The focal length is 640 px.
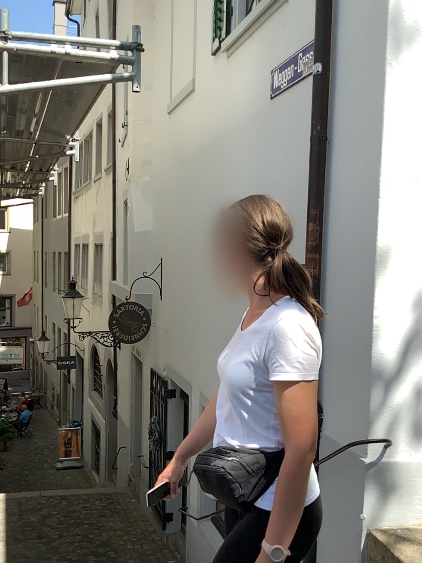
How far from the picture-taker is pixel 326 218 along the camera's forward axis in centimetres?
386

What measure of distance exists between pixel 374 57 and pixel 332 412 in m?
2.02

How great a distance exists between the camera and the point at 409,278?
342 centimetres

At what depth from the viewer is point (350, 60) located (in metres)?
3.66

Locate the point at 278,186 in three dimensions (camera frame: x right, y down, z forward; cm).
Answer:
(47, -66, 448)

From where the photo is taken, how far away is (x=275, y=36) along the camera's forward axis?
4.57 metres

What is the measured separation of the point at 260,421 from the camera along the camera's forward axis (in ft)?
4.97

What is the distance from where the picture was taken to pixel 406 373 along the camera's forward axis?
11.3 ft

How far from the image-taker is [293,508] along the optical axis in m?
1.46

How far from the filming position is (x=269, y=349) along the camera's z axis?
148 cm

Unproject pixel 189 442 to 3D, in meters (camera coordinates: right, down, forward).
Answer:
(-0.07, 0.49, 1.92)

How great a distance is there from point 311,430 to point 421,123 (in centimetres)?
244

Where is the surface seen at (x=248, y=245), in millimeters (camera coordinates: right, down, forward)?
(93, -88, 1568)

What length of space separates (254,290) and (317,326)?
0.22 m

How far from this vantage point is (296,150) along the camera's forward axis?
436cm
